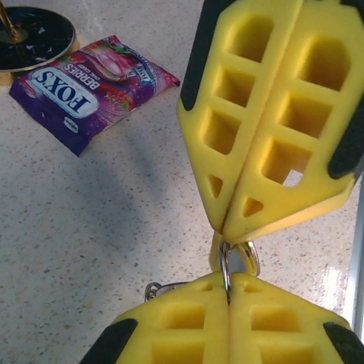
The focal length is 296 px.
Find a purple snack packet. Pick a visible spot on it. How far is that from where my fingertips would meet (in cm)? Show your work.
Where the fingertips would meet: pixel (229, 290), depth ≈ 9.3 cm
Purple snack packet: pixel (90, 91), depth ≈ 33.6 cm
Forward = object depth − fingertip depth = 33.6 − 9.3 = 24.3 cm
Right of the fingertips ≈ -15.6 cm
Down from the fingertips ≈ -13.8 cm
Straight-line distance = √(forward² + right² + down²) = √(24.3² + (-15.6)² + (-13.8)²) = 32.0 cm
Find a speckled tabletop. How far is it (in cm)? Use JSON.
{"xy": [98, 228], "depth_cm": 27.8}
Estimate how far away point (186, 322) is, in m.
0.073
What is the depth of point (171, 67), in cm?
42.6
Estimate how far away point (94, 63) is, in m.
0.359
